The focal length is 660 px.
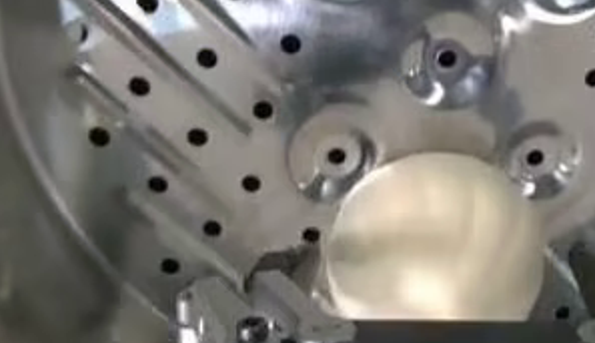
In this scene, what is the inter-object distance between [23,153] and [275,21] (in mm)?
92

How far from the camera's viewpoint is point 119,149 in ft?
0.784

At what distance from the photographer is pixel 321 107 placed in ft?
0.749

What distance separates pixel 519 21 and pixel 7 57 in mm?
164

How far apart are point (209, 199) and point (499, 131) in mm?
107

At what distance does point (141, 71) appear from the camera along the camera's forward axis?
0.226m

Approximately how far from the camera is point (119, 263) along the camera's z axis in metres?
0.260

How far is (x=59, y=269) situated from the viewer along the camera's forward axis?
24.2 centimetres

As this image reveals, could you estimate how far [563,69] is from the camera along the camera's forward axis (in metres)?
0.216

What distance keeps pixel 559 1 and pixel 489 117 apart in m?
0.047

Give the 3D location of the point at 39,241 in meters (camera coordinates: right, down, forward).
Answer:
(-0.083, 0.022, 0.237)

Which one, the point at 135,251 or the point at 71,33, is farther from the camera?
the point at 135,251

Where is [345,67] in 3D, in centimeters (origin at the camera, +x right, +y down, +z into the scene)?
(1.7, -3.5, 22.1)

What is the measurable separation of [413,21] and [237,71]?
6.1cm

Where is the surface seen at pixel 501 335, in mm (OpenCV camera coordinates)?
(50, 40, 159)

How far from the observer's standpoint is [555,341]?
15.5 cm

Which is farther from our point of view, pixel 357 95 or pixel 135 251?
pixel 135 251

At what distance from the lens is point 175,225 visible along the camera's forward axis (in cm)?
25.3

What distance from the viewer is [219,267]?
0.853 ft

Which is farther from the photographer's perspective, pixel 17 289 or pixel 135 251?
pixel 135 251

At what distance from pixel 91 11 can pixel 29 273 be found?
3.35 inches
